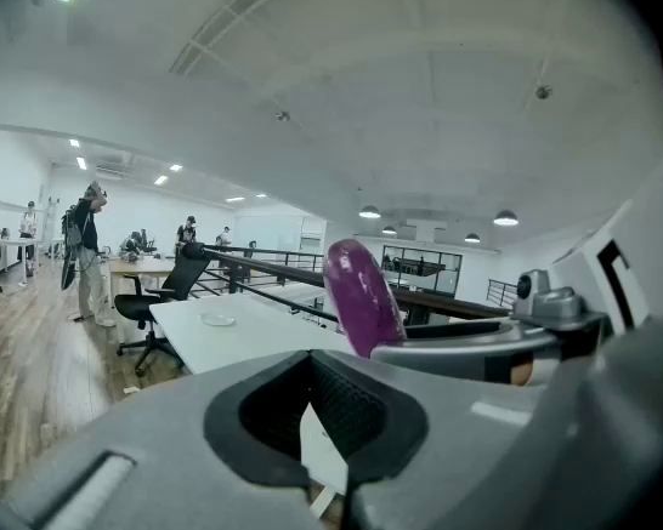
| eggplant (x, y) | (361, 297) |
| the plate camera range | 73 centimeters |
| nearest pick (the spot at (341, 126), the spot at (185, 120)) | the spot at (185, 120) |
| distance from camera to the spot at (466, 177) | 379 centimeters |
